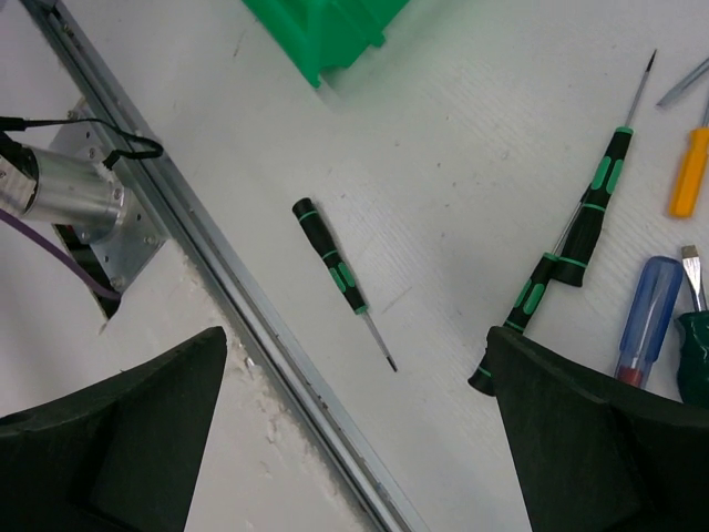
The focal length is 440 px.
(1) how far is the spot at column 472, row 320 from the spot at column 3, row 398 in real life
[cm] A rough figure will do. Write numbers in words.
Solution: fifty-five centimetres
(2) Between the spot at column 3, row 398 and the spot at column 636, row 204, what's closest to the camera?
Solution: the spot at column 636, row 204
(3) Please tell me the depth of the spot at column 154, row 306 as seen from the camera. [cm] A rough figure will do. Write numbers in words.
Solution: forty-one centimetres
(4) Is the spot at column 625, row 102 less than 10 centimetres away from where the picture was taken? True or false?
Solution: false
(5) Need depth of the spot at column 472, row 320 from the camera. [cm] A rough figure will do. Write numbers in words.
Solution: twenty-nine centimetres
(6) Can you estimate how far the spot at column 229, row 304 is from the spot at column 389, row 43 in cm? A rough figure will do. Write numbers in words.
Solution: twenty-five centimetres
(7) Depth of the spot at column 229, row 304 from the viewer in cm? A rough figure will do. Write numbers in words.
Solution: thirty-eight centimetres
